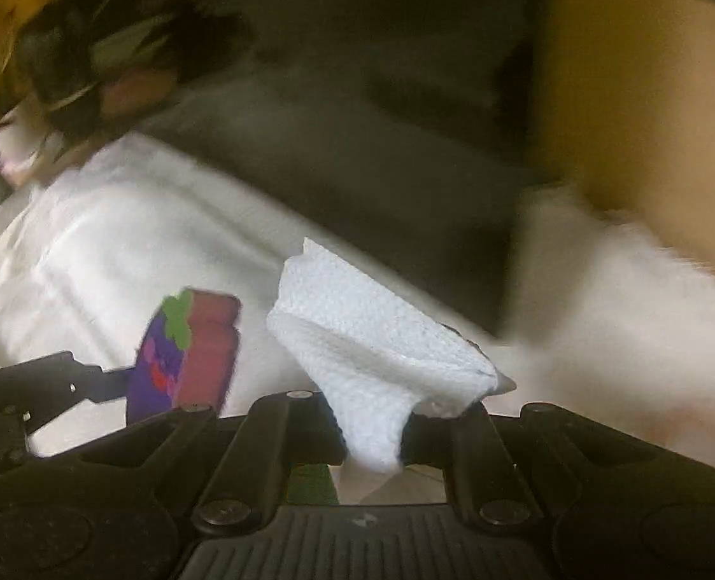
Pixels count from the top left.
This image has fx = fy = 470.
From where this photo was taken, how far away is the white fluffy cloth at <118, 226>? 0.57 m
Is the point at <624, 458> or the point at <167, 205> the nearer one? the point at <624, 458>
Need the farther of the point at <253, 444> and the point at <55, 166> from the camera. the point at <55, 166>
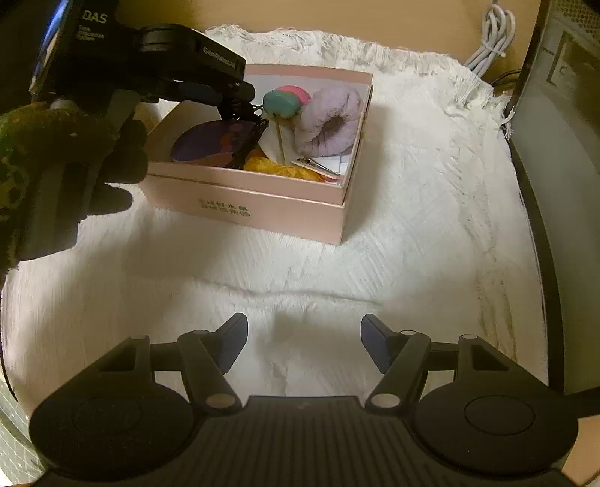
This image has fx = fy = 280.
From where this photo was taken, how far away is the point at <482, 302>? 0.20 m
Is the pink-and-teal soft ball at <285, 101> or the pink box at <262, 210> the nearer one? the pink box
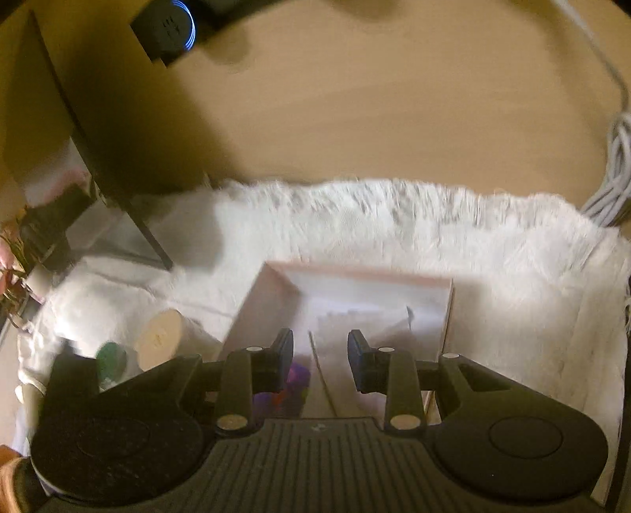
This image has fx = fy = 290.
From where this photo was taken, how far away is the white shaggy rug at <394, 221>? 0.32 m
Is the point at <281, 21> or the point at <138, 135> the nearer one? the point at <281, 21>
